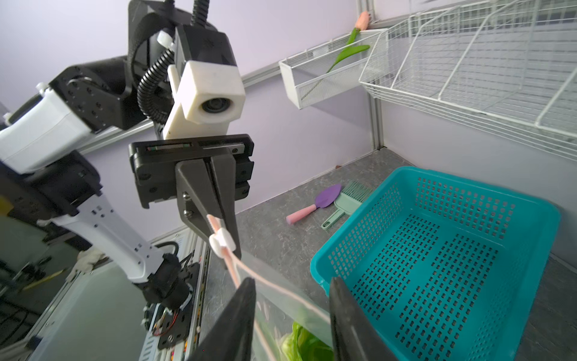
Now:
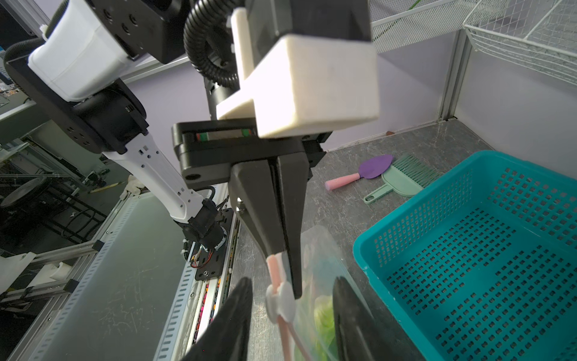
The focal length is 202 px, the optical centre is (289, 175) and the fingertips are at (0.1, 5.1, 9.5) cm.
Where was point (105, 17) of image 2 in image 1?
[77, 108]
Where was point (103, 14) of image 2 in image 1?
[76, 107]
